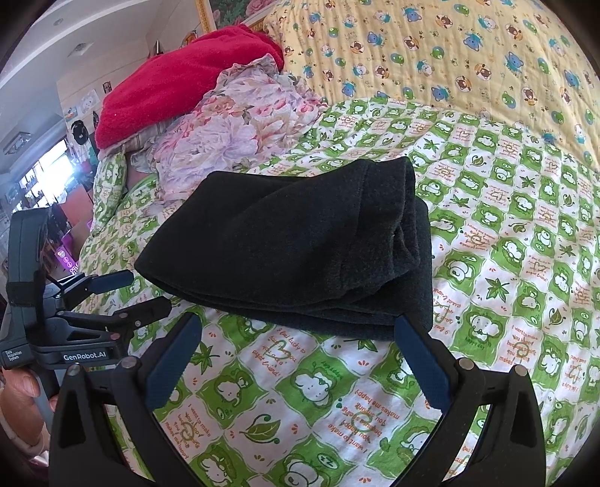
<question>Tell me which of pixel (371, 284) and pixel (434, 154) sits nearer to the lens.</question>
<answer>Pixel (371, 284)</answer>
<question>Tell me which of pixel (372, 55) and pixel (145, 266) sits nearer to the lens.</question>
<answer>Pixel (145, 266)</answer>
<question>Tell me which of pixel (227, 324) and pixel (474, 159) sits nearer to the lens.</question>
<answer>Pixel (227, 324)</answer>
<question>how far away is pixel (271, 244) from the camera in this shot</question>
<answer>16.0 cm</answer>
<question>Based on this photo, what's the distance between pixel (371, 284) and pixel (372, 55)?</question>
<answer>47.0 cm</answer>
